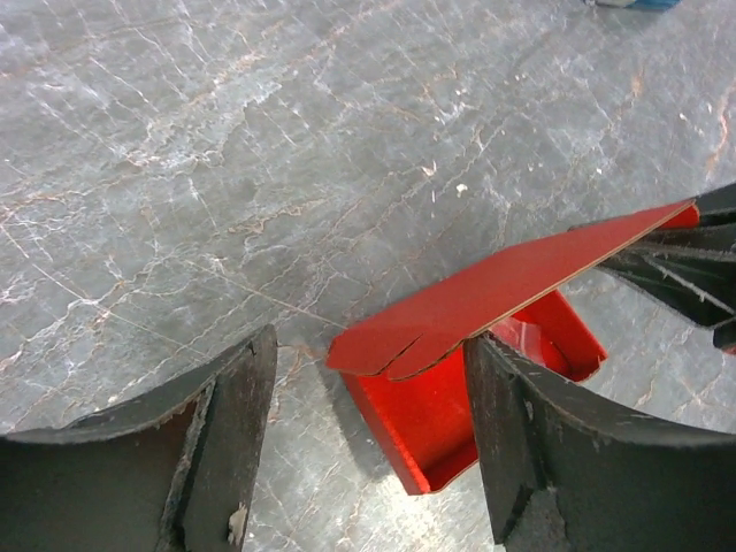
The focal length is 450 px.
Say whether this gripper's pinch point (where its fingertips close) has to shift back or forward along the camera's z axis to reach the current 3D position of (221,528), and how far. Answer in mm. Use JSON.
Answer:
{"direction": "back", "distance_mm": 55}

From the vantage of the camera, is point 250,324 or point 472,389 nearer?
point 472,389

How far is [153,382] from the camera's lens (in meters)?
0.205

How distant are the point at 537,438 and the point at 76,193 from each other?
0.748 feet

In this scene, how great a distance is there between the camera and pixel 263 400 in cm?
12.9

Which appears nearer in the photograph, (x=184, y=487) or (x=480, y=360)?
(x=184, y=487)

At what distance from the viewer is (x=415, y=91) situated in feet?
0.998

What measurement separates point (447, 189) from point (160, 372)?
7.75 inches

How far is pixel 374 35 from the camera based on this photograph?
0.998ft

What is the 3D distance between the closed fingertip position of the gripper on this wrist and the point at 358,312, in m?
0.100

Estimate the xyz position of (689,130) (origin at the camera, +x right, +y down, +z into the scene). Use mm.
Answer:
(287, -134, 407)

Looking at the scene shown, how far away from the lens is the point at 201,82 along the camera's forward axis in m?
0.251

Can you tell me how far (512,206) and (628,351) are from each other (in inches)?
5.11

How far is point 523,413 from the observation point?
8.7 cm

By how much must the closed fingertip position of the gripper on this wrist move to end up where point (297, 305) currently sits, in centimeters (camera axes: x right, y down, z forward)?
(-3.9, -0.5, 8.9)

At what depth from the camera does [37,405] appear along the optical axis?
0.615 feet

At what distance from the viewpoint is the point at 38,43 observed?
0.225 m

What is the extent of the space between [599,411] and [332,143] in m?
0.228

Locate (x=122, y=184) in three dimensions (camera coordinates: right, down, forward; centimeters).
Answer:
(-12.5, -4.6, 22.2)

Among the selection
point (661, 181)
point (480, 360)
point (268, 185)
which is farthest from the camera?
point (661, 181)

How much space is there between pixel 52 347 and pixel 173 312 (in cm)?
5.1

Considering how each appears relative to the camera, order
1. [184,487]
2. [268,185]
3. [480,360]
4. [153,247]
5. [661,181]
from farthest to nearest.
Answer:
[661,181] → [268,185] → [153,247] → [480,360] → [184,487]

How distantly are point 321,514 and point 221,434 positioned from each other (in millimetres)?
147

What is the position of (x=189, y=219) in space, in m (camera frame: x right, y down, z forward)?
(-0.095, -0.030, 0.229)

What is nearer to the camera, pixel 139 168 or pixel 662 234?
pixel 662 234

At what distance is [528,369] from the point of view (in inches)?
4.06

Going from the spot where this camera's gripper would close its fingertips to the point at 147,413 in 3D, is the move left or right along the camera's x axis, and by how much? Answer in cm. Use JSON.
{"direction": "left", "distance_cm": 3.7}
